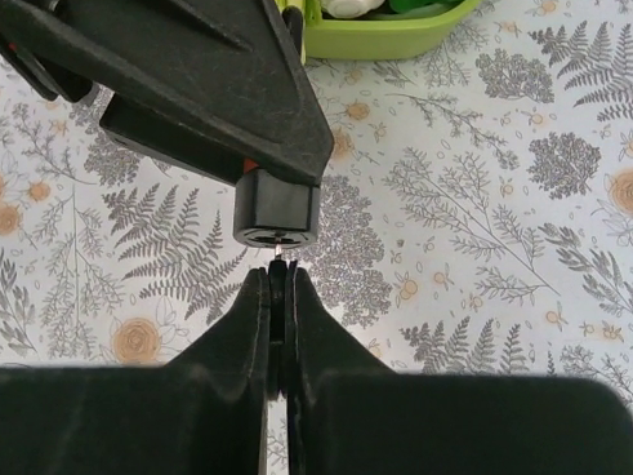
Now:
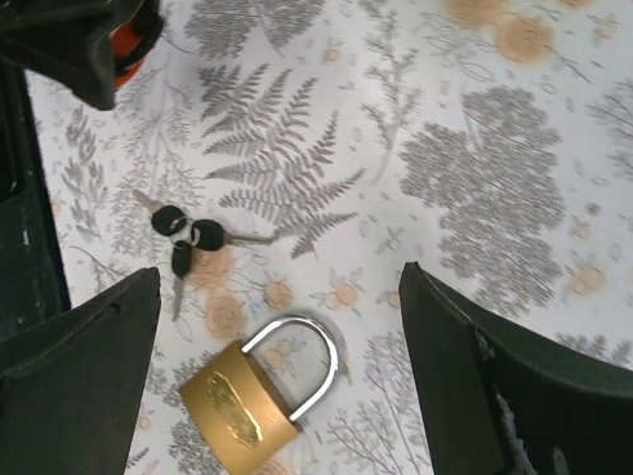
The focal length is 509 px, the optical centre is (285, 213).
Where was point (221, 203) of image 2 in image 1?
[141, 295]
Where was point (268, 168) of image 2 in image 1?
[175, 260]
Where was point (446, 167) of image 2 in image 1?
hidden
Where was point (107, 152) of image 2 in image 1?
[29, 275]
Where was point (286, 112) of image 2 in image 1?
[181, 217]
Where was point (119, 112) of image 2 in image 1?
[35, 240]
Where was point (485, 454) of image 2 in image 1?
on the gripper
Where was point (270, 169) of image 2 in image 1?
[176, 261]
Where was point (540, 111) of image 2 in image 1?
[355, 187]
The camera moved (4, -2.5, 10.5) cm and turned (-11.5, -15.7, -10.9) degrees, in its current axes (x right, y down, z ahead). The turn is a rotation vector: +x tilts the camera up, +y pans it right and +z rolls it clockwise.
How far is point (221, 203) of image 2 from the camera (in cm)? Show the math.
Same point in image 1: (141, 295)
Lens distortion: small
Without the rotation = (141, 295) rotated by (11.5, 15.7, 10.9) degrees = (282, 177)
Parallax in x = 282 - 221 = 61 px
Pixels from centre = 282 - 285 = -3 px
Depth = (focal length × move right - pixels from centre × move ahead) / parallax = (509 × 4 - (-3) × 10.5) / 61 = (2036 - (-31.5)) / 61 = 2067.5 / 61 = 33.9 cm
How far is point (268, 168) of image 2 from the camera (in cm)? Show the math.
Same point in image 1: (175, 260)
Lens distortion: small
Without the rotation = (175, 260) rotated by (11.5, 15.7, 10.9) degrees = (319, 149)
Parallax in x = 319 - 268 = 51 px
Pixels from centre = 319 - 285 = 34 px
Depth = (focal length × move right - pixels from centre × move ahead) / parallax = (509 × 4 - 34 × 10.5) / 51 = (2036 - 357) / 51 = 1679 / 51 = 32.9 cm
